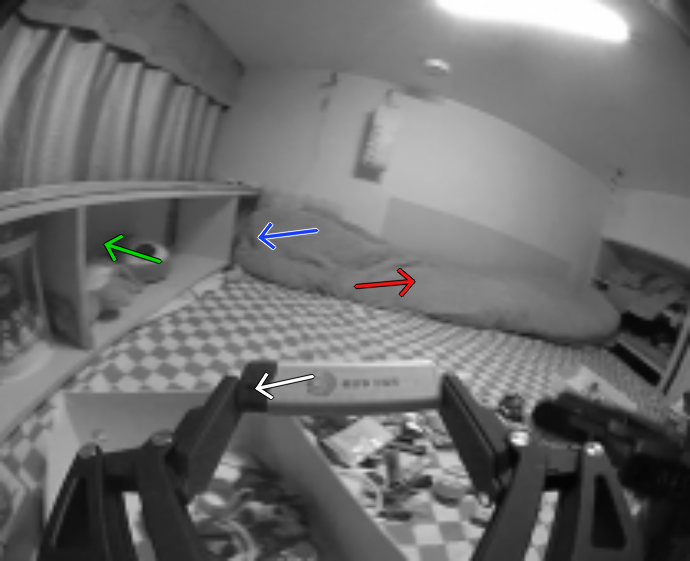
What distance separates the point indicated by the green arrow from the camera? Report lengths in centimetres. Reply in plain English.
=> I'd estimate 60.2 centimetres.
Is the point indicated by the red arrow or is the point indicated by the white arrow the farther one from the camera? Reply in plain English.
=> Looks like the point indicated by the red arrow.
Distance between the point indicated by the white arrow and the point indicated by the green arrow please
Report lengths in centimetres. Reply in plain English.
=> Estimated: 82.1 centimetres.
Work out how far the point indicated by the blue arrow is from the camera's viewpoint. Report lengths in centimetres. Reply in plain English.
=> I'd estimate 101.6 centimetres.
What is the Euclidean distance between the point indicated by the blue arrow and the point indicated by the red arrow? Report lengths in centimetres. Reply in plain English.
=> That's roughly 59.0 centimetres.
